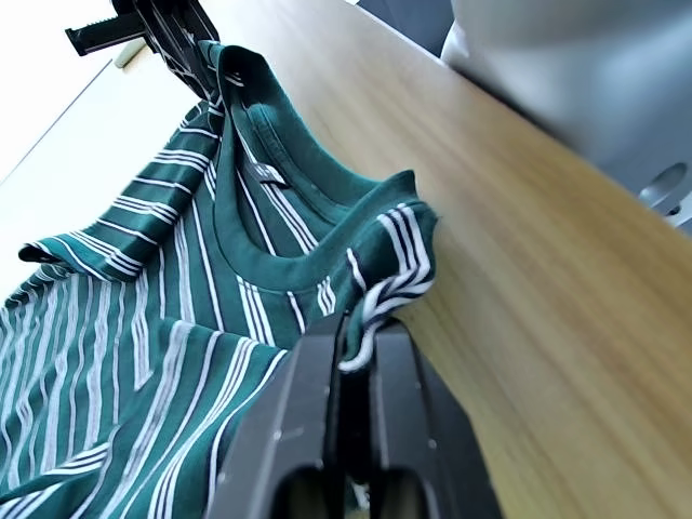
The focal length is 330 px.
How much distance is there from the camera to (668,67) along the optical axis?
0.308 ft

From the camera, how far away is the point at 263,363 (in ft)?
0.378

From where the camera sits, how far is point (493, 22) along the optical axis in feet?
0.353

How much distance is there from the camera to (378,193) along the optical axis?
0.110 m

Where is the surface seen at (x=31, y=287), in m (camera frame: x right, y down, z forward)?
(-0.264, 0.003, 0.270)

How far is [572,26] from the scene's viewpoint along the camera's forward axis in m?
0.094

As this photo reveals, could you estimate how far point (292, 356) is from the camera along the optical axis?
7.2 cm

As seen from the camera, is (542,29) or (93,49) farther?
(93,49)

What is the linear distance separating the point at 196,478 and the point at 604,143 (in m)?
0.166

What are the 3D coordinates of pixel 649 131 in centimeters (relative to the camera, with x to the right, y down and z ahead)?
(9.6, -4.9, 10.4)

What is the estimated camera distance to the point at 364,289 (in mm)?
90

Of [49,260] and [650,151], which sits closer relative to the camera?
[650,151]

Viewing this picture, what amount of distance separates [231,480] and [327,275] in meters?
0.070

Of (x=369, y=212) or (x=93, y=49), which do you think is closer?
(x=369, y=212)

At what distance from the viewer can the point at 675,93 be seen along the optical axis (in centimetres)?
9.8

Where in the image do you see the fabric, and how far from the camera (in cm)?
[368, 314], 8.3 cm

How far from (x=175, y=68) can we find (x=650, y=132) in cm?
26.4
